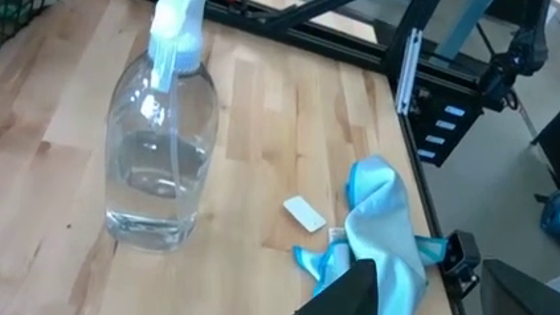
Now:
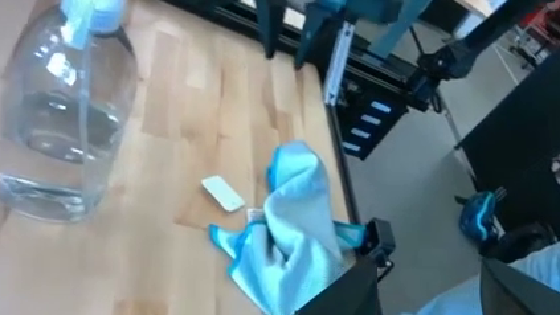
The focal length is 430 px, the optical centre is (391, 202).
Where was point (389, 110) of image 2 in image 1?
[463, 113]
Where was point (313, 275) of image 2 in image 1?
[397, 296]
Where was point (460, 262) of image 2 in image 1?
[543, 265]
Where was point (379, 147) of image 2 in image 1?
[454, 152]
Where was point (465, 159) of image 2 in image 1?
[543, 155]
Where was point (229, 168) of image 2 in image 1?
[309, 187]
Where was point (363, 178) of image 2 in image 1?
[440, 185]
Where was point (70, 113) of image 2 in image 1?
[162, 150]
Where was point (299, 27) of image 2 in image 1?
[368, 38]
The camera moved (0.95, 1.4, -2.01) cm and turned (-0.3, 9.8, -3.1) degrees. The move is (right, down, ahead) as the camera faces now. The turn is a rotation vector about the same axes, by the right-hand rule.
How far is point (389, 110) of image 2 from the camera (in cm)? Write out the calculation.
Same point in image 1: (463, 113)
Lens distortion: small
Corrected for the turn = (463, 113) rotated by (0.3, -9.8, 3.1) degrees = (394, 114)
Disparity in x = 394 − 389 = 5 px, too small to triangulate
Estimated depth ≈ 97.0 cm
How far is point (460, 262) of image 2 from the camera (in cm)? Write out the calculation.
Same point in image 1: (543, 265)
Lens distortion: small
Corrected for the turn = (543, 265) rotated by (0.3, -9.8, 3.1) degrees = (461, 266)
Disparity in y = 266 − 262 = 4 px, too small to triangulate
Estimated depth ≈ 234.6 cm
